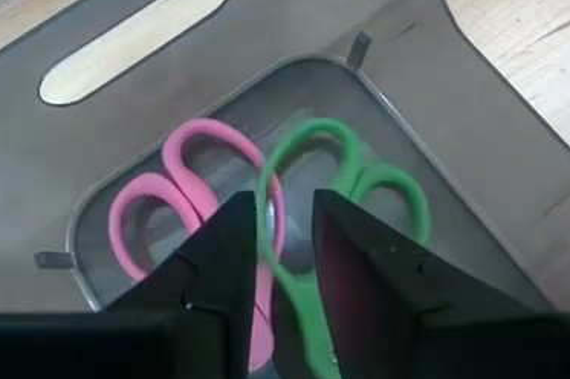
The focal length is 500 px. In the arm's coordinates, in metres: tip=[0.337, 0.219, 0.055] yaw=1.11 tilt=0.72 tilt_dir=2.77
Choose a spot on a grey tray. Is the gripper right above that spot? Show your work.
Grey tray: at (471, 124)
Spot straight below the gripper: (289, 249)
Offset right in the picture ~ 0.067 m
Offset up in the picture ~ 0.045 m
Picture right, in the arm's axes = (cos(yaw), sin(yaw)) = (cos(1.11), sin(1.11)) = (0.445, 0.896)
Picture up, in the arm's axes = (-sin(yaw), cos(yaw)) = (-0.896, 0.445)
Move = offset right * picture right + offset up * picture up = 0.067 * (0.445, 0.896) + 0.045 * (-0.896, 0.445) = (-0.011, 0.080) m
New position = tip + move = (0.337, 0.219) + (-0.011, 0.080) = (0.326, 0.299) m
Length of the move = sqrt((-0.011)**2 + 0.080**2) = 0.081 m
Lined up (within 0.02 m)? 0.081 >= 0.02, so no
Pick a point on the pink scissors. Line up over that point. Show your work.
Pink scissors: at (188, 200)
Spot straight below the gripper: (289, 249)
Offset right in the picture ~ -0.032 m
Offset up in the picture ~ 0.015 m
Picture right, in the arm's axes = (cos(yaw), sin(yaw)) = (cos(1.11), sin(1.11)) = (0.445, 0.896)
Picture up, in the arm's axes = (-sin(yaw), cos(yaw)) = (-0.896, 0.445)
Move = offset right * picture right + offset up * picture up = -0.032 * (0.445, 0.896) + 0.015 * (-0.896, 0.445) = (-0.028, -0.022) m
New position = tip + move = (0.337, 0.219) + (-0.028, -0.022) = (0.309, 0.197) m
Length of the move = sqrt((-0.028)**2 + (-0.022)**2) = 0.036 m
Lined up already (within 0.02 m)? 0.036 >= 0.02, so no
